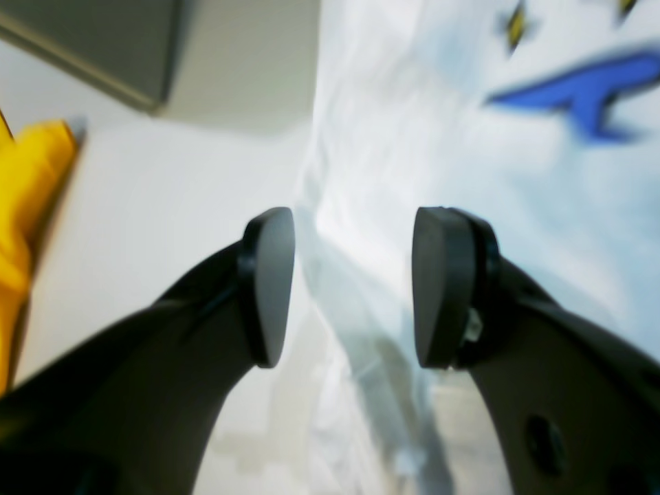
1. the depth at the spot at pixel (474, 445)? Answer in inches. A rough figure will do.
6 in
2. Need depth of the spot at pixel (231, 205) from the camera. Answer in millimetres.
239 mm
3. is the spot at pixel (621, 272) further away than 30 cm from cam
no
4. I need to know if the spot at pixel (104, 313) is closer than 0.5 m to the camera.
yes
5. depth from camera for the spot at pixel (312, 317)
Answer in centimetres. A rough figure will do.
20 cm
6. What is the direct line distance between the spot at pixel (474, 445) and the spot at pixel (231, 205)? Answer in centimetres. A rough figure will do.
19 cm
